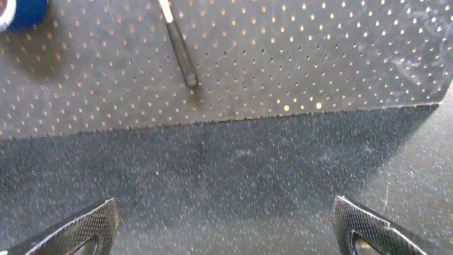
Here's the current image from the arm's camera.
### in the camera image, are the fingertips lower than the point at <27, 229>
no

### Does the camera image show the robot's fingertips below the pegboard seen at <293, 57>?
yes

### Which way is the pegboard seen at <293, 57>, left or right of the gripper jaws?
right

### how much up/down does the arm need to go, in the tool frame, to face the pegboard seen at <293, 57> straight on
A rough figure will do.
up: 1 centimeter

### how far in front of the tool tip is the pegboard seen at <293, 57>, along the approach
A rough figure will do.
around 26 centimeters

